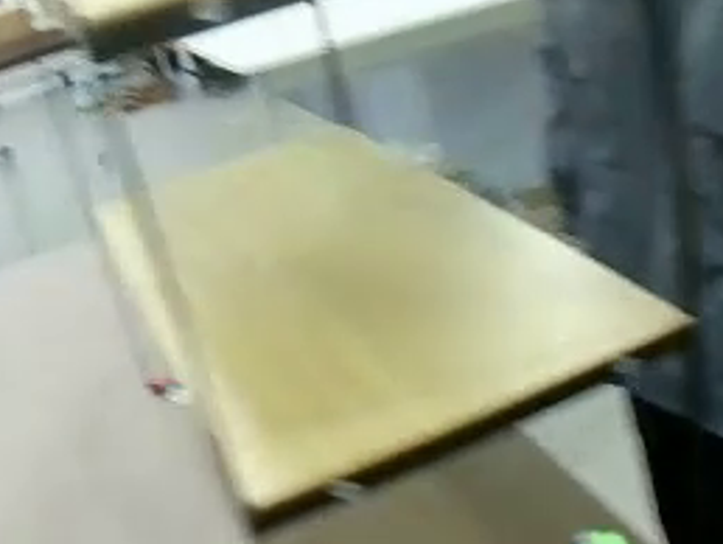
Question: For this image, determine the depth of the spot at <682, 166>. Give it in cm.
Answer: 61.8

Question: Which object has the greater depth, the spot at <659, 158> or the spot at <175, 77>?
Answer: spot at <175, 77>

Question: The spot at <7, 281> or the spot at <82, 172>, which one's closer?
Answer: spot at <7, 281>

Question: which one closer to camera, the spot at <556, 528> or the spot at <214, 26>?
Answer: spot at <214, 26>

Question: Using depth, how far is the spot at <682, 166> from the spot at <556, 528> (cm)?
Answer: 23.8

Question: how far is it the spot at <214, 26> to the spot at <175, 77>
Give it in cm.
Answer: 514.7

